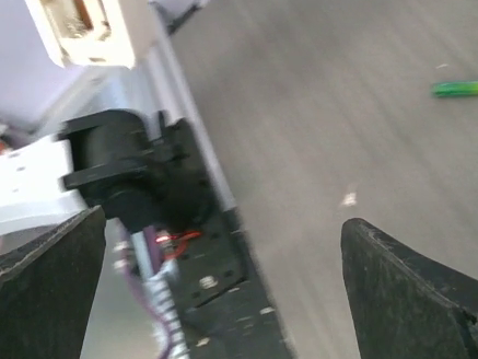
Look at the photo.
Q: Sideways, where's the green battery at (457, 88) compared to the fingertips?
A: right: 17.2 centimeters
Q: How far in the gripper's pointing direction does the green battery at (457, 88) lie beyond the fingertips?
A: roughly 19.0 centimeters
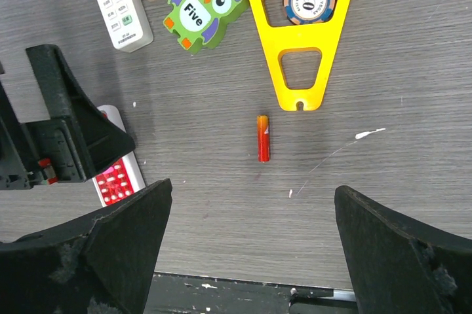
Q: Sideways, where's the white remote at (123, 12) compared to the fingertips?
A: left: 12.4 centimeters
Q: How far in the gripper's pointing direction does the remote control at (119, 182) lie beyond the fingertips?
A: roughly 8.6 centimeters
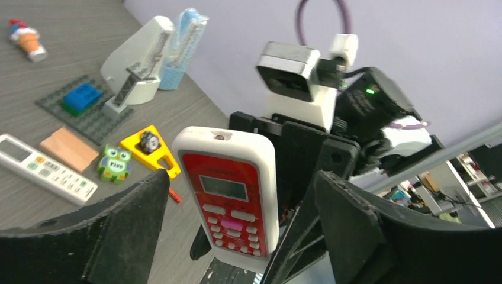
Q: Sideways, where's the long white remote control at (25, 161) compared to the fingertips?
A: left: 33.1 centimeters
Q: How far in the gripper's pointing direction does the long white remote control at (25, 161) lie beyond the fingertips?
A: roughly 13.9 centimeters
